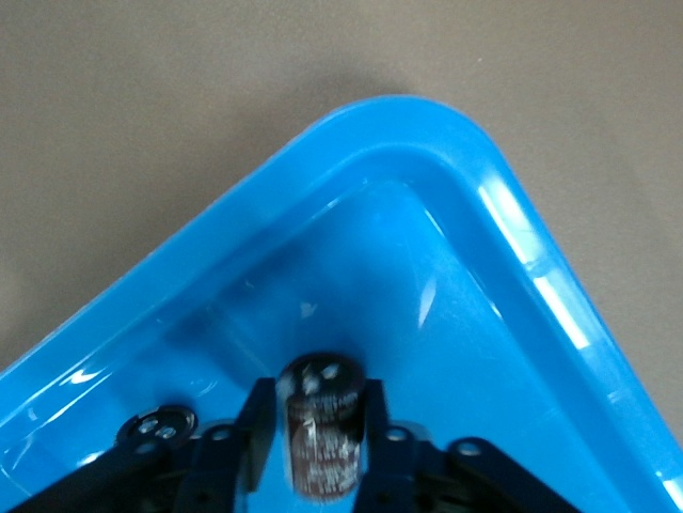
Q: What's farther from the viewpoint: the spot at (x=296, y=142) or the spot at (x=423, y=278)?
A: When the spot at (x=296, y=142) and the spot at (x=423, y=278) are compared by camera distance, the farther is the spot at (x=423, y=278).
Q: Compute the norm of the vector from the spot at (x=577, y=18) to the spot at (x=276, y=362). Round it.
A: A straight line from the spot at (x=577, y=18) to the spot at (x=276, y=362) would be 0.16 meters long.
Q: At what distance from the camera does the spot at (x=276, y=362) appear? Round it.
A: From where the picture was taken, the spot at (x=276, y=362) is about 0.16 meters away.
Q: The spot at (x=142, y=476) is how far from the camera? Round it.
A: In this image, the depth of the spot at (x=142, y=476) is roughly 0.10 meters.
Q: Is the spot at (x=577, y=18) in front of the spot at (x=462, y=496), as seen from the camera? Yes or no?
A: no
